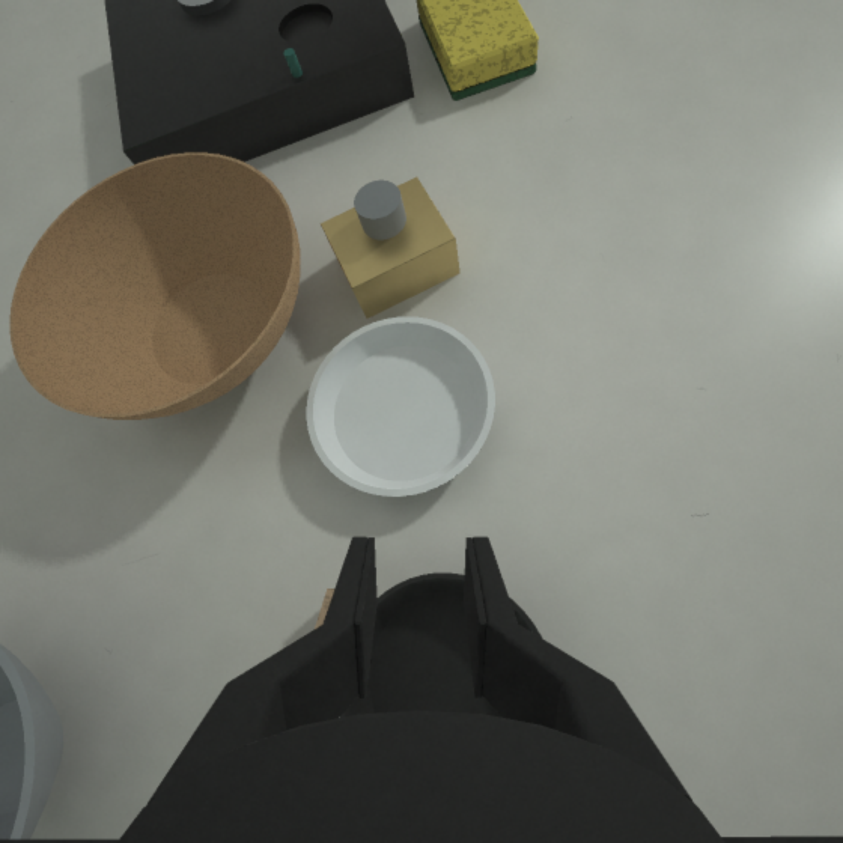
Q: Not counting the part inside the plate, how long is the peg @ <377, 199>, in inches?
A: 0.6 inches
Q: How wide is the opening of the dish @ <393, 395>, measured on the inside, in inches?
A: 3.6 inches
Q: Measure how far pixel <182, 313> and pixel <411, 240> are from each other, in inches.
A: 6.0 inches
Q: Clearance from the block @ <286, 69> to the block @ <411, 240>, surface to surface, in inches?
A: 4.0 inches
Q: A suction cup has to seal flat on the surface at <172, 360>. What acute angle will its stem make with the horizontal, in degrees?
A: 90 deg
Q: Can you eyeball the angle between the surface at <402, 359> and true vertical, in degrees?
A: 90 deg
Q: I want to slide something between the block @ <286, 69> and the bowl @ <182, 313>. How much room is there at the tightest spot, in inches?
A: 2.3 inches
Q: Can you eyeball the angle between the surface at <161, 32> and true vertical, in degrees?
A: 90 deg
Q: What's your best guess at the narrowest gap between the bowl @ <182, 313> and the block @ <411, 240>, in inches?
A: 0.8 inches
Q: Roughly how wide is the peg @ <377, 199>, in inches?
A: 1.0 inches
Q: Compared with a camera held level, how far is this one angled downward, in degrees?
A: 69 deg
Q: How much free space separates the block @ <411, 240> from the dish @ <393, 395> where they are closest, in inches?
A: 0.6 inches
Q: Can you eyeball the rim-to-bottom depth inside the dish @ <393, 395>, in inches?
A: 0.6 inches
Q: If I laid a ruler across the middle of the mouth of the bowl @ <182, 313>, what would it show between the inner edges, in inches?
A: 6.0 inches
